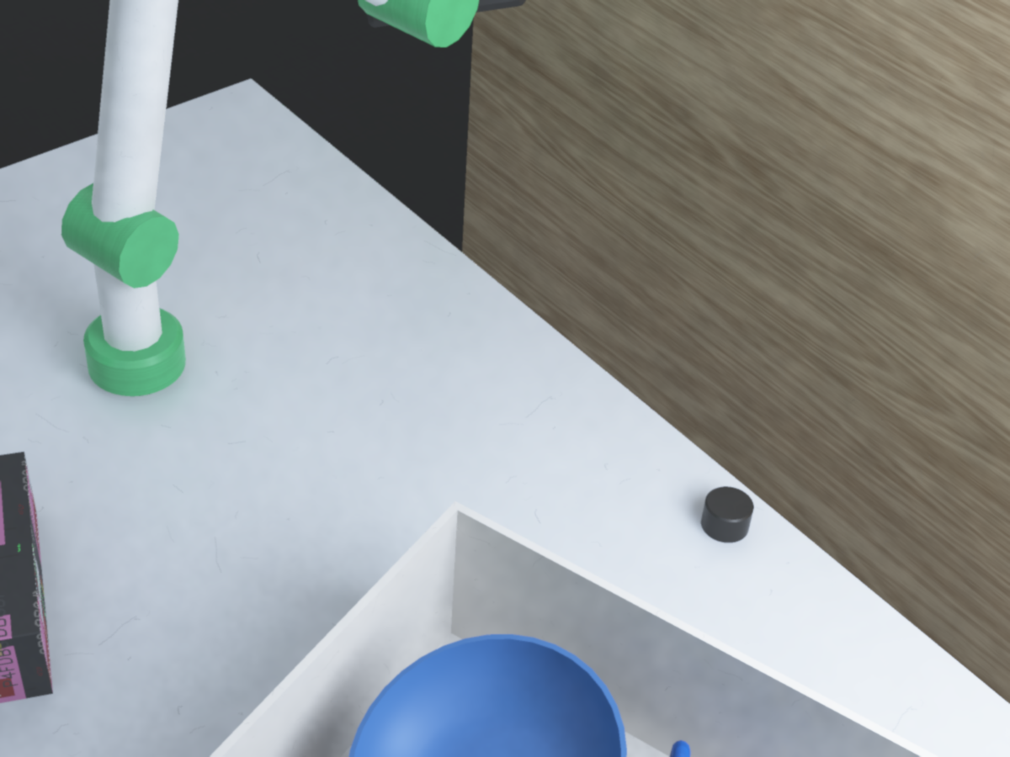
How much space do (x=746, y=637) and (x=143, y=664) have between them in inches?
15.26

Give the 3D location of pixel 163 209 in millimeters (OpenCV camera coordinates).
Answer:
(-286, -142, 1373)

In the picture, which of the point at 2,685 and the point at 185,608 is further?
the point at 185,608

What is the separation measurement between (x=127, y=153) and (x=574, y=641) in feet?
1.437

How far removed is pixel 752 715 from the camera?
36.53 inches

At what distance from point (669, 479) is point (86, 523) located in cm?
40.8

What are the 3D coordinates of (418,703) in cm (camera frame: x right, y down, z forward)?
(-4.7, 17.9, 89.9)

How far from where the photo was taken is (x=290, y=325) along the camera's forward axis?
4.179 feet

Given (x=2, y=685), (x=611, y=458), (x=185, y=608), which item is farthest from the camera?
(x=611, y=458)

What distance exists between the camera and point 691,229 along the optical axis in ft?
5.085

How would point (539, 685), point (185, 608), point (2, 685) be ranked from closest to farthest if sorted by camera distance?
point (539, 685), point (2, 685), point (185, 608)

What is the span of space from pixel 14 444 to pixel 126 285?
14.0 centimetres

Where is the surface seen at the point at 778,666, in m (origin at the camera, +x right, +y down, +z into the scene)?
(0.176, 0.186, 1.056)

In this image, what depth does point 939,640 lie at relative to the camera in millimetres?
1507

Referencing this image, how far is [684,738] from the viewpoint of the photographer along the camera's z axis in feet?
3.206

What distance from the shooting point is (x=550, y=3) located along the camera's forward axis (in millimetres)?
1581

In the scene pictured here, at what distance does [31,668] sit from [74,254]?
1.439 feet

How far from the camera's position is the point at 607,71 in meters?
1.553

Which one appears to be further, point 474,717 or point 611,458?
point 611,458

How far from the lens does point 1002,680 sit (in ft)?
4.795

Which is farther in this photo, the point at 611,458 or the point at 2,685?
the point at 611,458

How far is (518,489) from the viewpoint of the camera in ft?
3.798

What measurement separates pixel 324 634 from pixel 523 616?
0.459 ft
